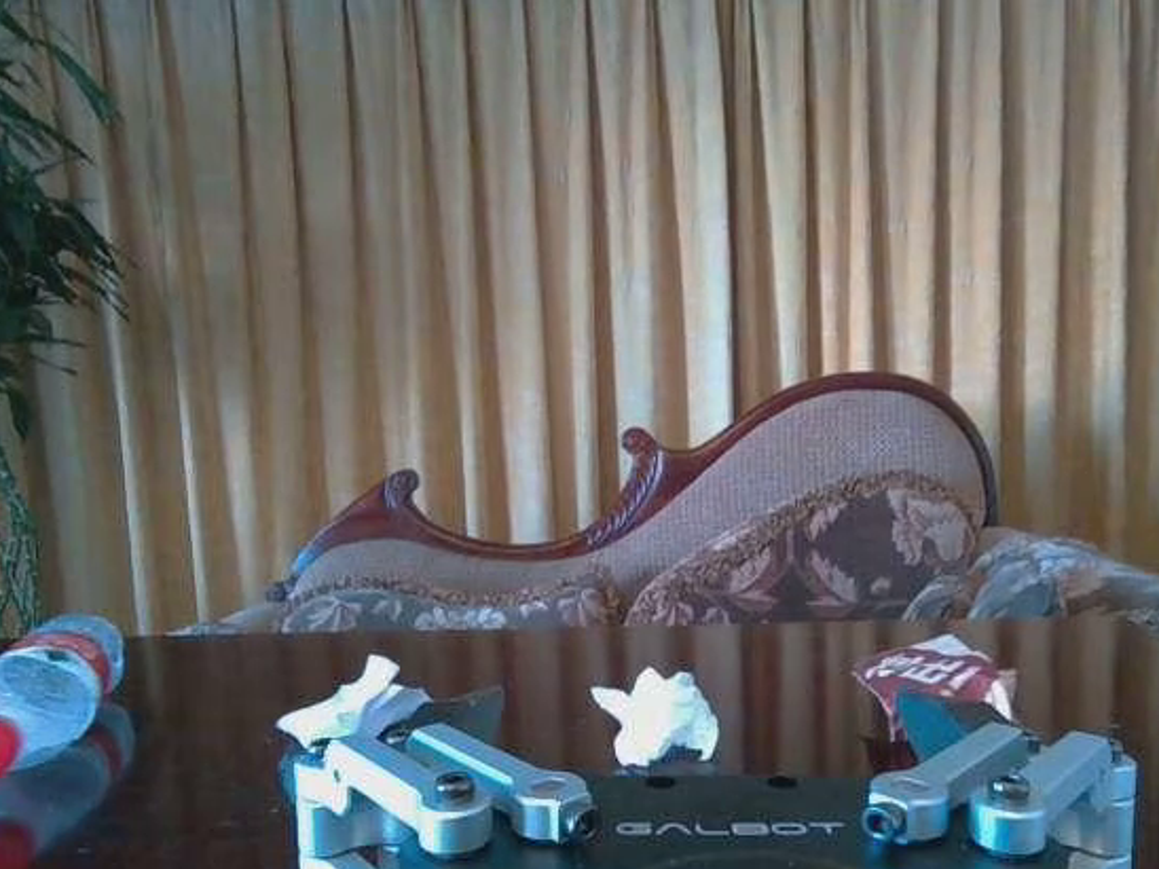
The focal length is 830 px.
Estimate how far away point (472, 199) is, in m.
2.396
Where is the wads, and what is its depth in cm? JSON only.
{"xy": [654, 717], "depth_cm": 46.1}
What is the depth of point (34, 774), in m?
0.474
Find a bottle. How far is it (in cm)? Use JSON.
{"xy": [47, 667], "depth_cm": 50.3}
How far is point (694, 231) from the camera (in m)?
2.357
